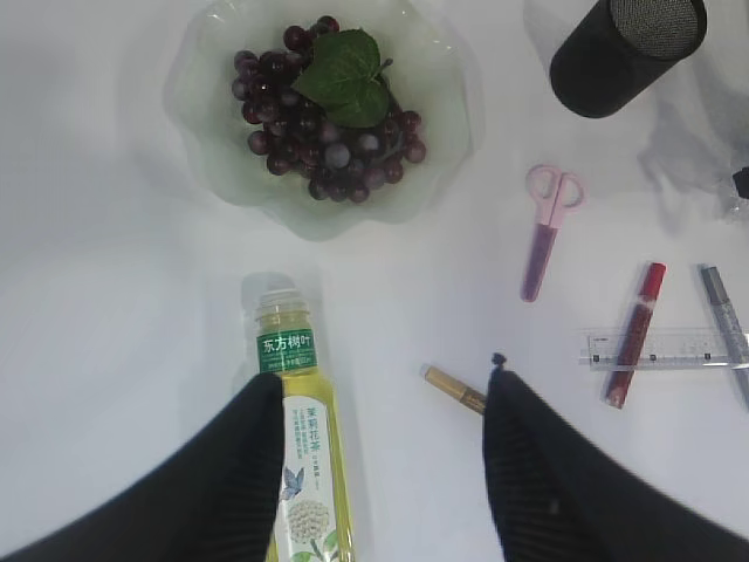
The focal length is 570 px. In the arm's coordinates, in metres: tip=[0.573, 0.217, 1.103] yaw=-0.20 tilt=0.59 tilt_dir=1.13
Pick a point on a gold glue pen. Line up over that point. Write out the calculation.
Gold glue pen: at (469, 397)
Spot straight below the gripper: (314, 389)
Offset right in the image ≈ 0.125 m
Offset up in the image ≈ -0.005 m
Image right, in the arm's axes = (cos(yaw), sin(yaw)) = (cos(-0.20), sin(-0.20)) = (0.980, -0.199)
Image up, in the arm's axes = (-sin(yaw), cos(yaw)) = (0.199, 0.980)
Move = offset right × image right + offset up × image up = 0.125 × (0.980, -0.199) + (-0.005) × (0.199, 0.980) = (0.122, -0.030) m
New position = tip + move = (0.573, 0.217) + (0.122, -0.030) = (0.695, 0.187) m
Length of the move = √(0.122² + (-0.030)²) = 0.126 m
Lined up before the move (within 0.02 m)? 0.126 ≥ 0.02, so no
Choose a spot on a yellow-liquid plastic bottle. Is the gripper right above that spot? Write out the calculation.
Yellow-liquid plastic bottle: at (313, 521)
Spot straight below the gripper: (314, 389)
Offset right in the image ≈ 0.001 m
Offset up in the image ≈ -0.082 m
Image right, in the arm's axes = (cos(yaw), sin(yaw)) = (cos(-0.20), sin(-0.20)) = (0.980, -0.199)
Image up, in the arm's axes = (-sin(yaw), cos(yaw)) = (0.199, 0.980)
Move = offset right × image right + offset up × image up = 0.001 × (0.980, -0.199) + (-0.082) × (0.199, 0.980) = (-0.015, -0.081) m
New position = tip + move = (0.573, 0.217) + (-0.015, -0.081) = (0.558, 0.136) m
Length of the move = √((-0.015)² + (-0.081)²) = 0.082 m
Lined up (within 0.02 m)? 0.082 ≥ 0.02, so no
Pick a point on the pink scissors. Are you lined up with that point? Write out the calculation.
Pink scissors: at (557, 192)
Spot straight below the gripper: (314, 389)
Offset right in the image ≈ 0.212 m
Offset up in the image ≈ 0.172 m
Image right, in the arm's axes = (cos(yaw), sin(yaw)) = (cos(-0.20), sin(-0.20)) = (0.980, -0.199)
Image up, in the arm's axes = (-sin(yaw), cos(yaw)) = (0.199, 0.980)
Move = offset right × image right + offset up × image up = 0.212 × (0.980, -0.199) + 0.172 × (0.199, 0.980) = (0.242, 0.126) m
New position = tip + move = (0.573, 0.217) + (0.242, 0.126) = (0.815, 0.343) m
Length of the move = √(0.242² + 0.126²) = 0.273 m
Lined up (within 0.02 m)? 0.273 ≥ 0.02, so no
